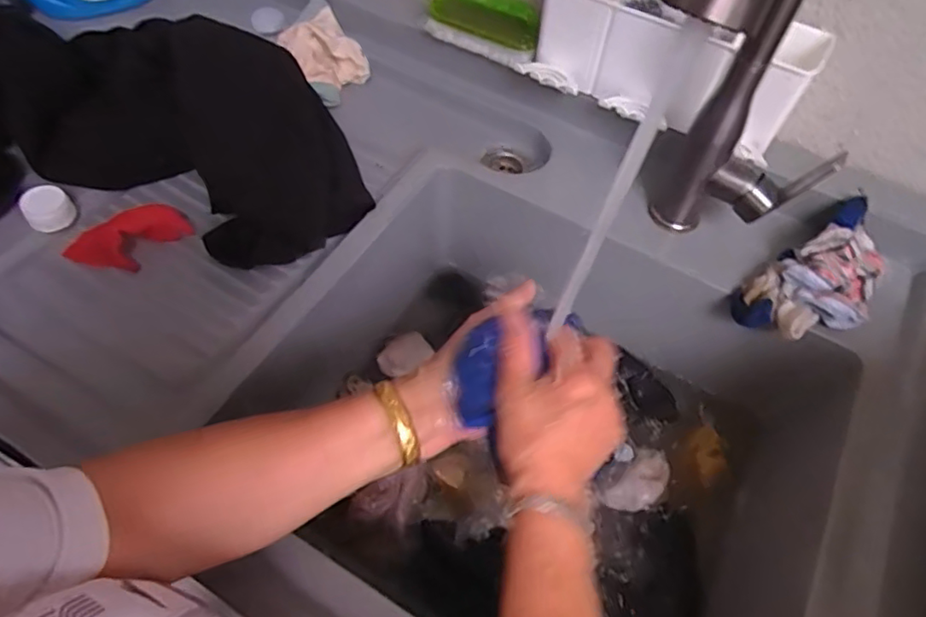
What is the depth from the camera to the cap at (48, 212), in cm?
57.0
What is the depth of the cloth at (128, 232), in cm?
56.2
